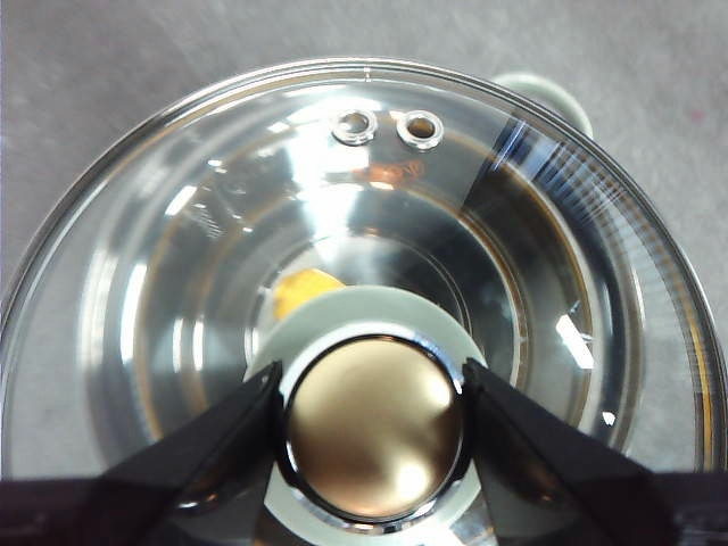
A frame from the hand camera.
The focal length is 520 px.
Can you tell how much farther the camera is from the point at (7, 30) than from the point at (262, 437)? No need to be exact. Don't use digits.

twenty-nine centimetres

Is the point at (143, 129) located more distant from the camera compared to the point at (175, 457)?

yes

Compare the depth of the point at (501, 198) and the point at (159, 114). Which is farther?

the point at (501, 198)

Let me check the distance from the point at (7, 30) to the point at (501, 198). No need to be exact. Don't use digits.

forty-two centimetres

Give the depth of the point at (328, 83) relative to the camera. No need to be exact. Don't use digits.

seventeen centimetres

